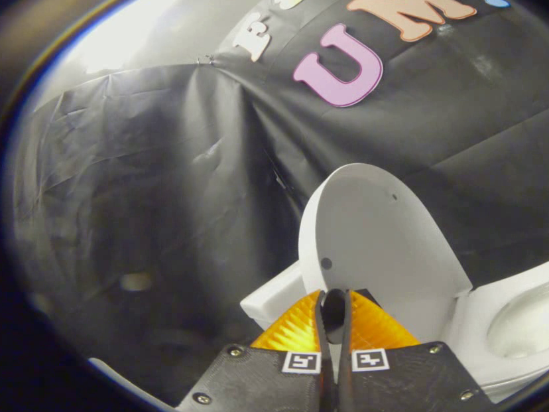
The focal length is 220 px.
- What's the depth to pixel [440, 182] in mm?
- 494mm
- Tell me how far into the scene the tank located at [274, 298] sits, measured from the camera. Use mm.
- 246mm
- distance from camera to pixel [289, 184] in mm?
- 782mm
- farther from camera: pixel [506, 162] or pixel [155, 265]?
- pixel [155, 265]
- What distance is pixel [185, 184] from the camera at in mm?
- 644mm
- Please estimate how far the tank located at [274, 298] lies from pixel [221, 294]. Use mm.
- 406mm
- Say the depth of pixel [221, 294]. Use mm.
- 581mm
